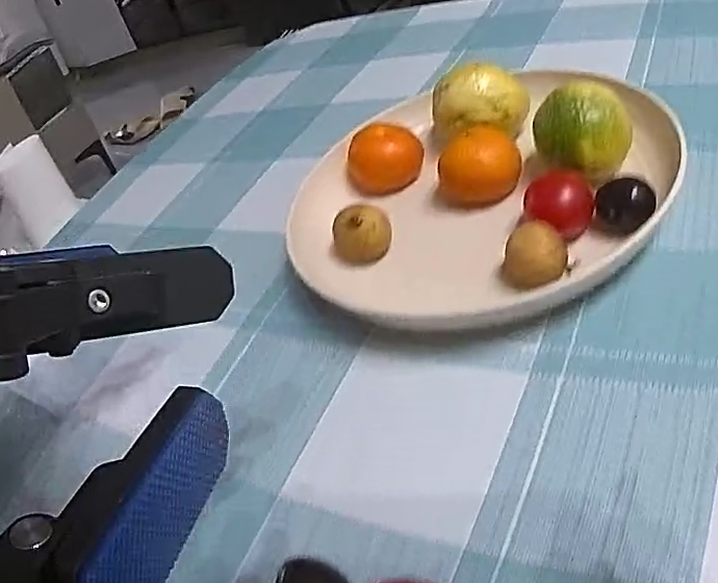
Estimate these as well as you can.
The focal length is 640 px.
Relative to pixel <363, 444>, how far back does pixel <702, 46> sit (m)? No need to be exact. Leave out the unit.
0.12
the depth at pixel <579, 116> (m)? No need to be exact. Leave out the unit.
0.26
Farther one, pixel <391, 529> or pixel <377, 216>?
pixel <377, 216>
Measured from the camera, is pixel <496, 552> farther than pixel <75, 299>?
Yep
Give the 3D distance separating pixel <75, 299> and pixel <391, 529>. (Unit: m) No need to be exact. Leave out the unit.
0.13
